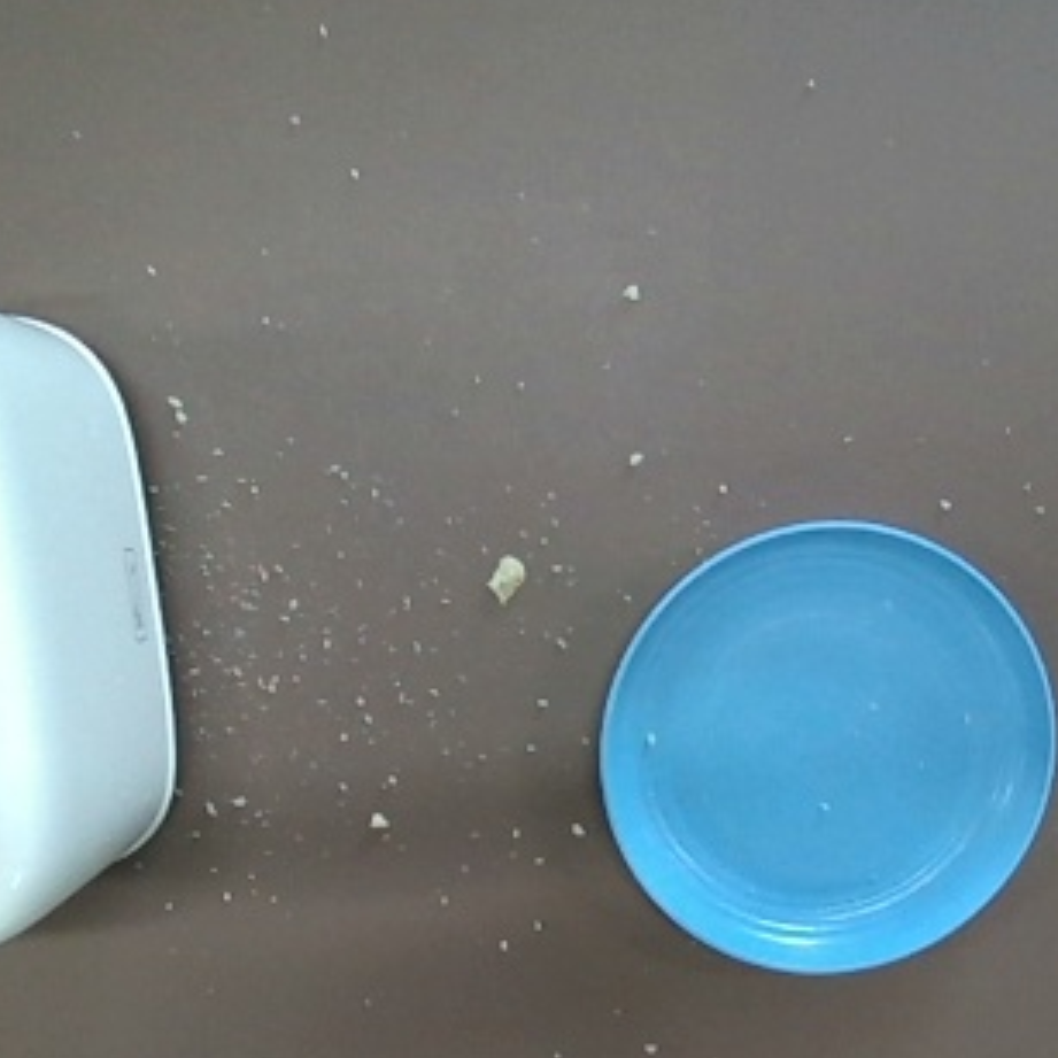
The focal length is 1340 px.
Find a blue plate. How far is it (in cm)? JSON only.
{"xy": [828, 732], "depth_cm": 59.2}
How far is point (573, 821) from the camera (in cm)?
60.0
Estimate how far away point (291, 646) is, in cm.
58.2
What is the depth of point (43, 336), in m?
0.509
